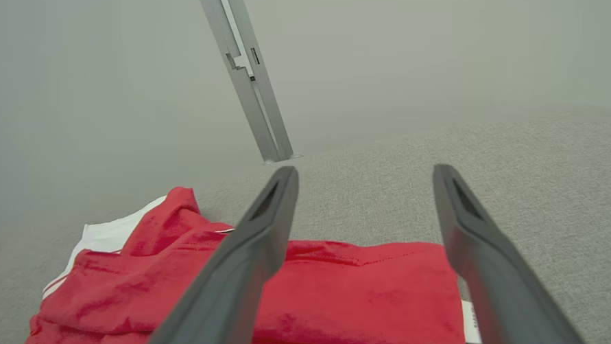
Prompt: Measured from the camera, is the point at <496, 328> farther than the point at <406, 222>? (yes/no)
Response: No.

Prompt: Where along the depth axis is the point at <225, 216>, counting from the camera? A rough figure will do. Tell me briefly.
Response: The depth is 40 centimeters.

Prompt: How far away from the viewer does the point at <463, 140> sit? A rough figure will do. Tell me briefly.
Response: The depth is 41 centimeters.

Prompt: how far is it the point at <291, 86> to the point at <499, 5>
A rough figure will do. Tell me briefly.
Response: Close to 47 centimeters.

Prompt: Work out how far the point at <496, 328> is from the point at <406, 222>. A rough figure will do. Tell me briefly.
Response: Estimated: 25 centimeters.

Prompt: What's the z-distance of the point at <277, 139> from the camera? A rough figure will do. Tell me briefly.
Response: 82 centimeters from the camera.

